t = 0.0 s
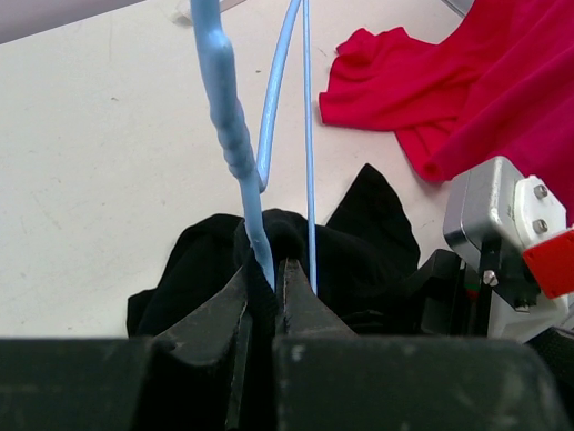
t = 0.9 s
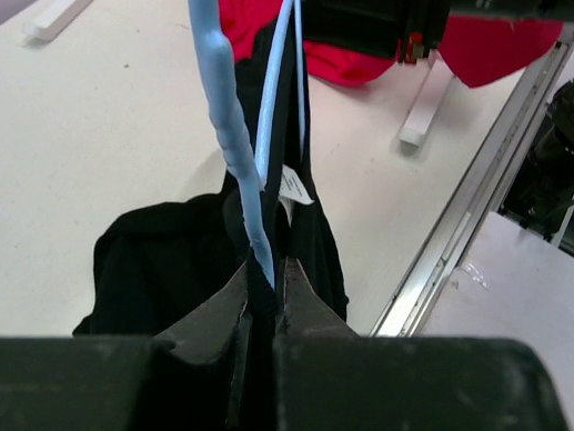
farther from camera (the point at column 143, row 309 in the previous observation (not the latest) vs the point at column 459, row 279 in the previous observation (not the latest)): The point at column 143, row 309 in the previous observation (not the latest).
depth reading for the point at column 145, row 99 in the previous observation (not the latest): 0.599 meters.
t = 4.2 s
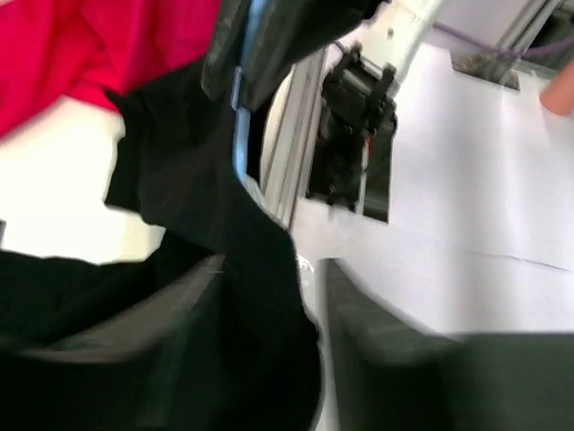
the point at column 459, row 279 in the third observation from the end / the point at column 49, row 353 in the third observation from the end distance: 0.205 meters.
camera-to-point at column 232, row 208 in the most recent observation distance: 0.140 meters.
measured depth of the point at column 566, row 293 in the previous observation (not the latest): 0.482 meters.
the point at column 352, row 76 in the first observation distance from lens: 0.643 meters.
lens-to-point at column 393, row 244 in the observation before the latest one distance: 0.507 meters.
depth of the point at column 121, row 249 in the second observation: 0.471 meters.
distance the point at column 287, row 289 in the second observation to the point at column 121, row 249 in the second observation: 0.403 meters.
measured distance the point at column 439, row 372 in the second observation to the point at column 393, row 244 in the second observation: 0.488 meters.
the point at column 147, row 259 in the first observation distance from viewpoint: 0.490 meters.
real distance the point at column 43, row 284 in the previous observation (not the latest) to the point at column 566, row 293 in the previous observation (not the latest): 0.582 meters.
